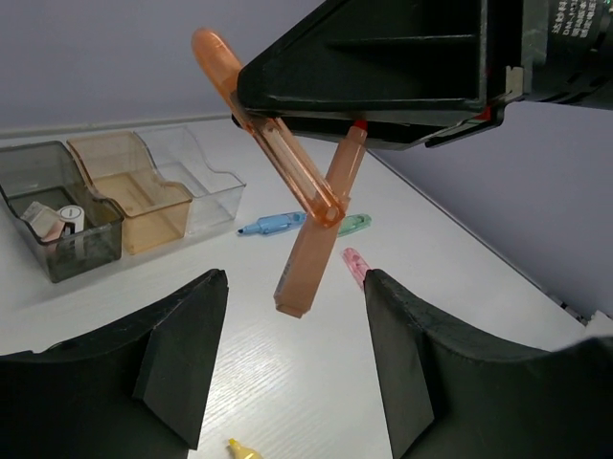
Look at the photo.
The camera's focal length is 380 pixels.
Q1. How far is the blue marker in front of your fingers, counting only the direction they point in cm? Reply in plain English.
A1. The along-axis distance from the fingertips to the blue marker works out to 26.8 centimeters.

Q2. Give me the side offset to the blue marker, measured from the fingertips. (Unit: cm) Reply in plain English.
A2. Relative to the jaws, the side-to-side position of the blue marker is 4.1 centimeters to the left.

